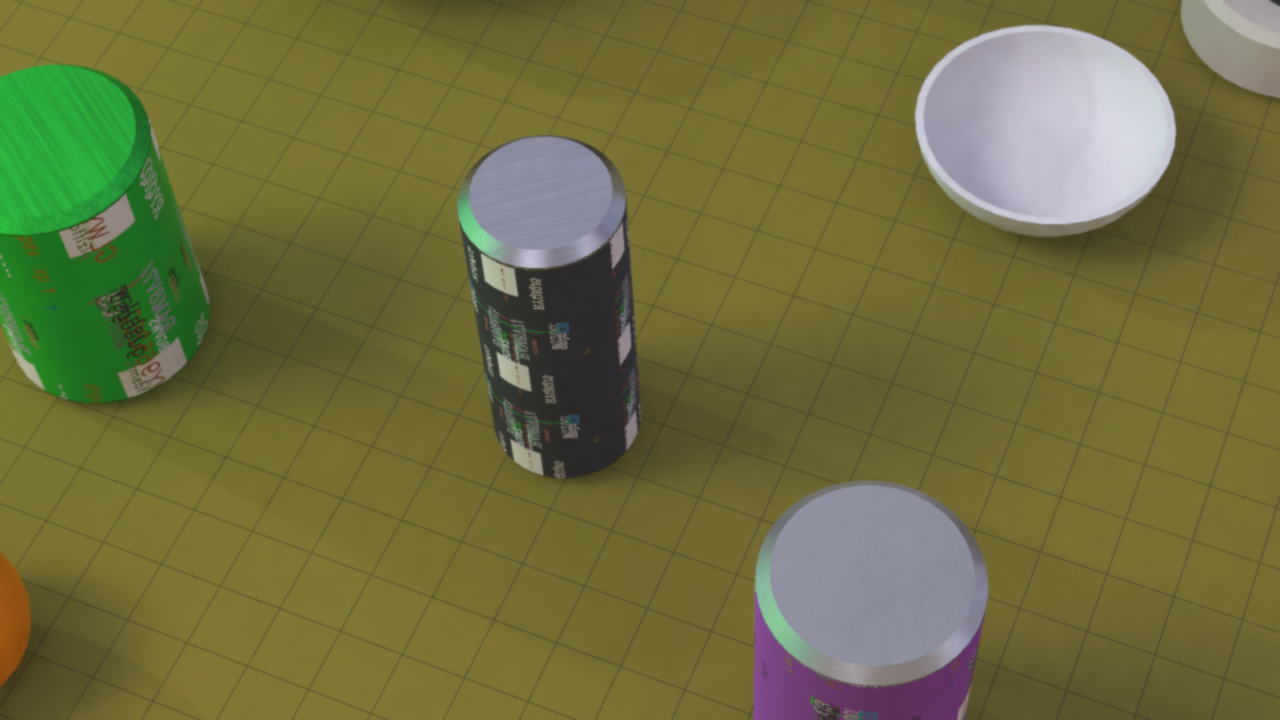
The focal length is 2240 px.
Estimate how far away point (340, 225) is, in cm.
86.5
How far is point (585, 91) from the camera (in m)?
0.898
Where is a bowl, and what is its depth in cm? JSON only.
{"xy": [1044, 129], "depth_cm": 87.4}
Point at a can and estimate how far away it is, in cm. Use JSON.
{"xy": [91, 240], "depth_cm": 74.5}
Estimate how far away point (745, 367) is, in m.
0.821
